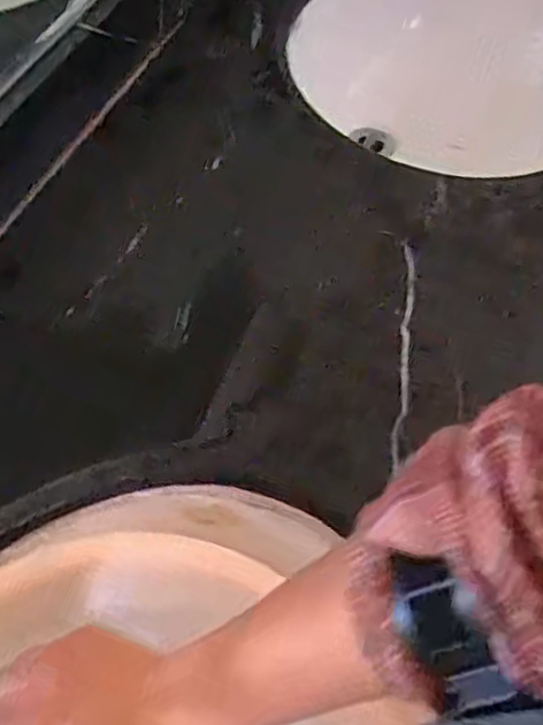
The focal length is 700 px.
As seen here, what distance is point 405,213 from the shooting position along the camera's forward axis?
0.579 meters

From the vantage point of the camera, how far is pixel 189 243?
54.4 cm

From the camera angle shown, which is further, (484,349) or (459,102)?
(459,102)

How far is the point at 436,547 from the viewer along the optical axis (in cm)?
27.6

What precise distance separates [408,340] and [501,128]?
0.680m

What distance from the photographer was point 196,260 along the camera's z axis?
54.6 centimetres

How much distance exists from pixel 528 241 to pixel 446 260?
7.5cm

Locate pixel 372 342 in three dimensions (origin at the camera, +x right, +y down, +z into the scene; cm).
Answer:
(7.3, -1.6, 51.4)

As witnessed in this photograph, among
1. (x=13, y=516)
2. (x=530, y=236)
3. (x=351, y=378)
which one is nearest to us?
(x=13, y=516)

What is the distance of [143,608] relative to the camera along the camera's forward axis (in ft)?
1.488

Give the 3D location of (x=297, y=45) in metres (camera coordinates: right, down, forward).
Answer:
(0.038, -0.458, 0.973)

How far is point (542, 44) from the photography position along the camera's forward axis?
886 mm

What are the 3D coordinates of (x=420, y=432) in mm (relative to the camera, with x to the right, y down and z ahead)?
(97, 44, 474)

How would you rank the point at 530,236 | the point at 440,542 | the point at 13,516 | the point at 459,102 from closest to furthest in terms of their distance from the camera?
the point at 440,542 → the point at 13,516 → the point at 530,236 → the point at 459,102

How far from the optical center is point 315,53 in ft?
3.248

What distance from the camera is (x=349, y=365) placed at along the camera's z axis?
503 millimetres

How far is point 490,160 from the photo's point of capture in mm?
1105

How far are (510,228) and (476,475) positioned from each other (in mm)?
372

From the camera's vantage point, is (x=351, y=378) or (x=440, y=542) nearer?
(x=440, y=542)

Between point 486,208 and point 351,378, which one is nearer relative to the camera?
point 351,378

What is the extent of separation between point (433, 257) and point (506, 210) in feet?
0.292

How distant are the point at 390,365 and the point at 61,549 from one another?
0.822ft

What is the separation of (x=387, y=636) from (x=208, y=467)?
0.198 m
